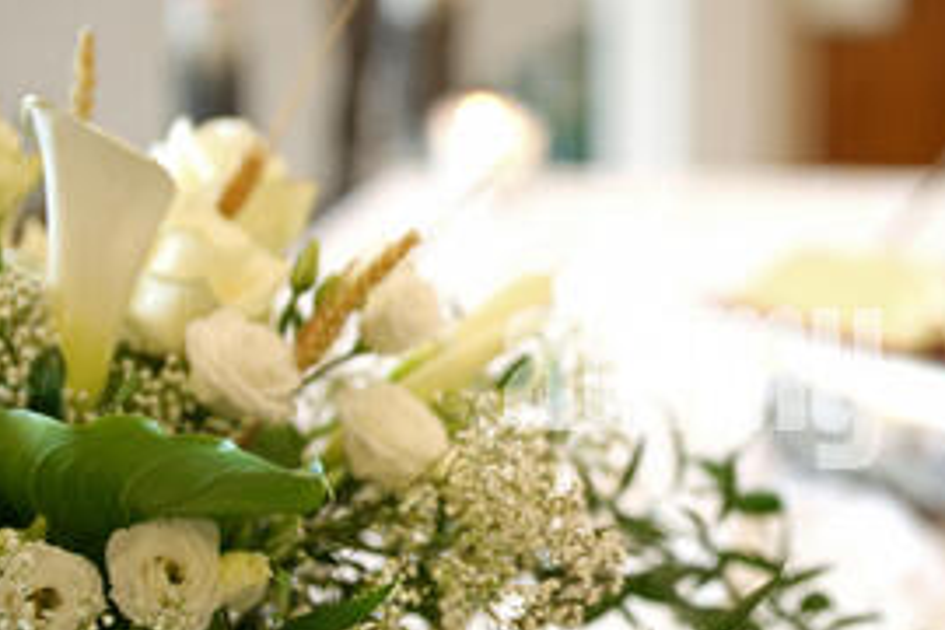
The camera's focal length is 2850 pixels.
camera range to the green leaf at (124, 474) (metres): 1.017
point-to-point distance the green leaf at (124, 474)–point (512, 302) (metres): 0.203
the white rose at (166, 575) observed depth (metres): 1.028
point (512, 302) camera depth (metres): 1.158
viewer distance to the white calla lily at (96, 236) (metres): 1.080
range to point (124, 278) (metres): 1.091
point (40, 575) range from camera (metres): 1.004
